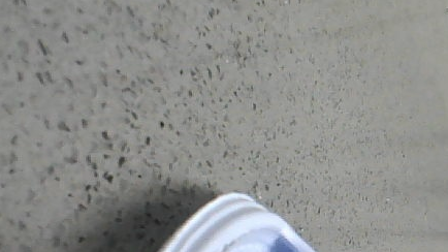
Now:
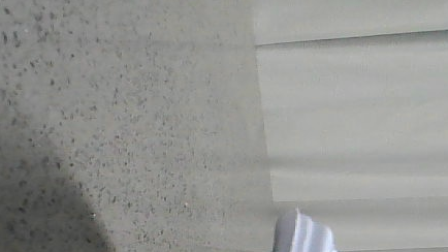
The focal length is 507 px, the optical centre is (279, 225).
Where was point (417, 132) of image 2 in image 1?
out of view
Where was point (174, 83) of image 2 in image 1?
[367, 74]
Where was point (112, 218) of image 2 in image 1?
[318, 229]
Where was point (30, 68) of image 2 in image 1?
[234, 98]
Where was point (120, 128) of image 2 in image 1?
[318, 136]
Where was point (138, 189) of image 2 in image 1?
[341, 195]
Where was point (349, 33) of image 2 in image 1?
out of view
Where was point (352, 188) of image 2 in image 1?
out of view
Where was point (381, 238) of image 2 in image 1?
out of view
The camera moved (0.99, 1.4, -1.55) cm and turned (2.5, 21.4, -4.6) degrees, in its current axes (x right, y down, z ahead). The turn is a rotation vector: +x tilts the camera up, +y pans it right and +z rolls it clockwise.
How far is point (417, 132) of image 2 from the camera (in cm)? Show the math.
In image 1: out of view, so can't triangulate
Estimated depth ≈ 69.4 cm
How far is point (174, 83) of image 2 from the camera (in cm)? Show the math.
In image 1: (367, 74)
Lens distortion: small
With the camera's turn undone = (367, 74) rotated by (-2.5, -21.4, 4.6) degrees = (187, 98)
Parallax in y = 98 - 83 = 15 px
Pixels from centre = 98 - 225 = -127 px
Depth = (focal length × move down - pixels from centre × move ahead) / parallax = (507 × 1.4 - (-127) × (-1.55)) / 15 = (709.8 - 196.85) / 15 = 512.95 / 15 = 34.2 cm
